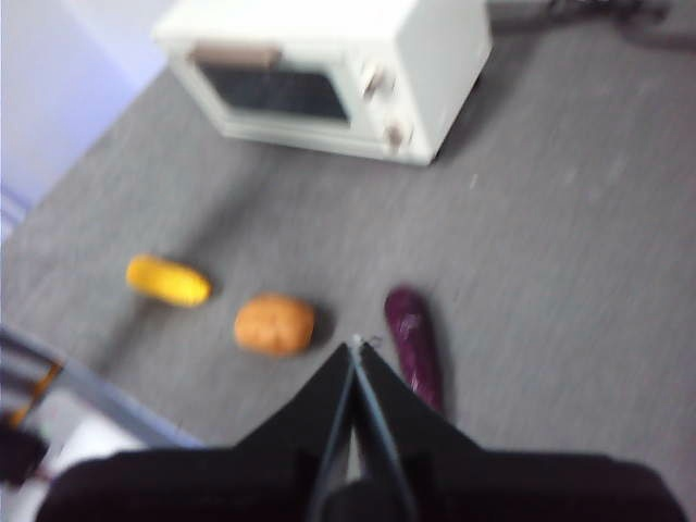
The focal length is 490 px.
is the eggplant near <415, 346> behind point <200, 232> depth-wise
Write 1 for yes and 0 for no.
0
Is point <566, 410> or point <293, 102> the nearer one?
point <566, 410>
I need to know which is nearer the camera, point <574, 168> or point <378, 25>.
point <378, 25>
